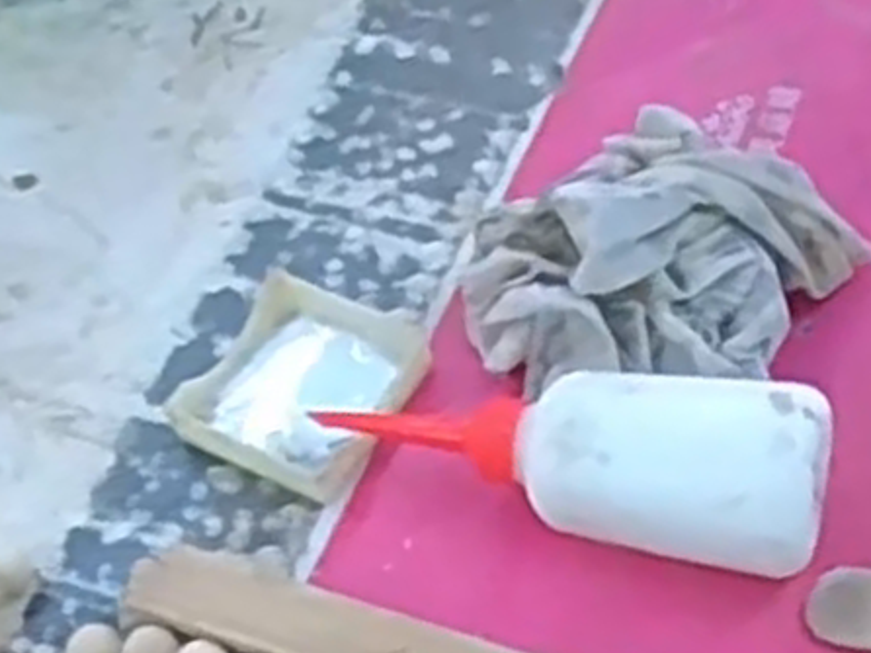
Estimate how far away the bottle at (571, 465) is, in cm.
51.8
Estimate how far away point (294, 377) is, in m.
0.556
